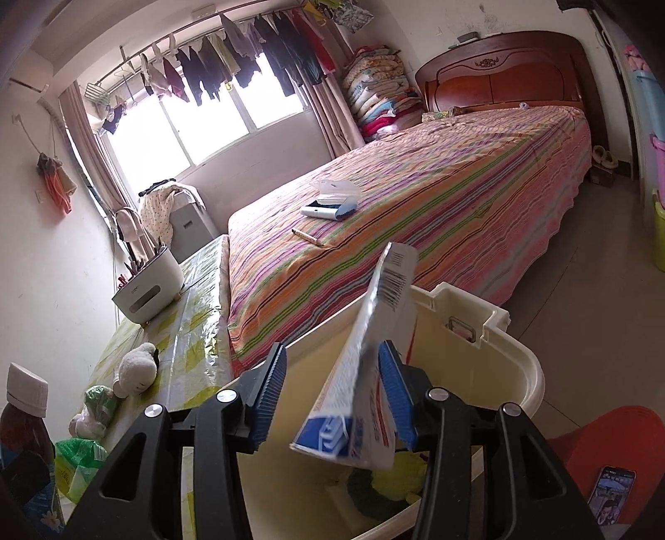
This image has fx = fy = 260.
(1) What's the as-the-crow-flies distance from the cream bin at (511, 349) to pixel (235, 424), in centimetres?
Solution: ~15.5 cm.
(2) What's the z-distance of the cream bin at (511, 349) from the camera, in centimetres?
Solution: ~12.7 cm.
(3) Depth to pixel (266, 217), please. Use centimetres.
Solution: ~81.2 cm.
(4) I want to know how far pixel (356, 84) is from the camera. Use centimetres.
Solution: ~211.9 cm.
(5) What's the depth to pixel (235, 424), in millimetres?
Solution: ~68 mm.
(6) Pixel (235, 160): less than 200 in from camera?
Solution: Yes.
